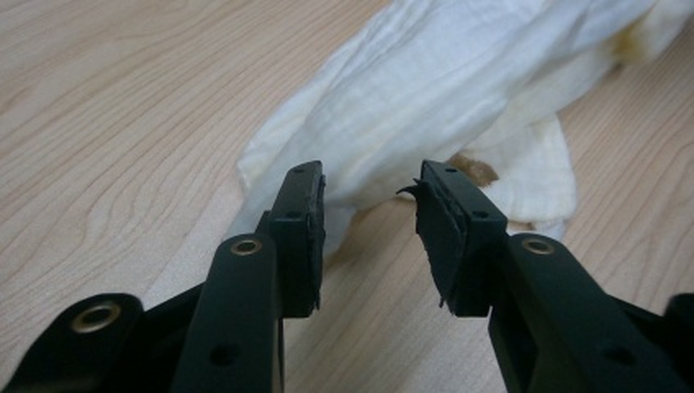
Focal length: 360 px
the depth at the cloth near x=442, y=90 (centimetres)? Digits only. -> 10.7
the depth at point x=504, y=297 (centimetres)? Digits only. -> 7.0
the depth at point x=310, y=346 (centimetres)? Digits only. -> 11.7
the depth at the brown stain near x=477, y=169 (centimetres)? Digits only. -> 14.7
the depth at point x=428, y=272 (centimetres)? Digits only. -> 12.9
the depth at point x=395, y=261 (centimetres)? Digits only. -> 13.1
